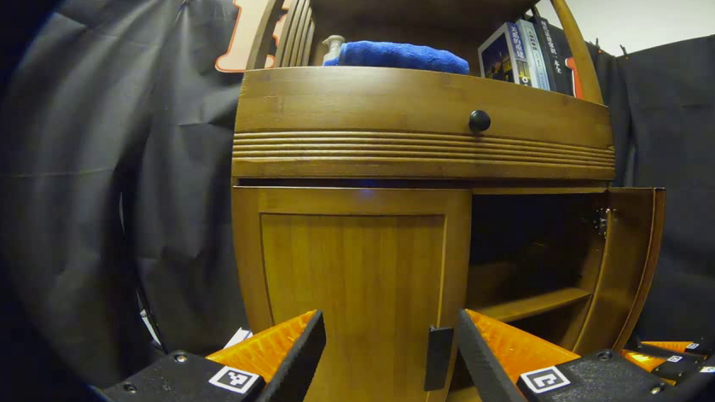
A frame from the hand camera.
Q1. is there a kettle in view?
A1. No, no kettle visible.

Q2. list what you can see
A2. A wooden cabinet with a drawer and doors, a blue cloth, some books, black curtains, and orange and black gripper fingers.

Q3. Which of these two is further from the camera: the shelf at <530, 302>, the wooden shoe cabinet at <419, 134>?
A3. the shelf

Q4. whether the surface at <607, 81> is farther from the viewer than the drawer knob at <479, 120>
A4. yes

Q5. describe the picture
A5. A gripper with orange and black fingers faces a wooden cabinet whose right door is open, with a blue cloth and books on top and black curtains behind.

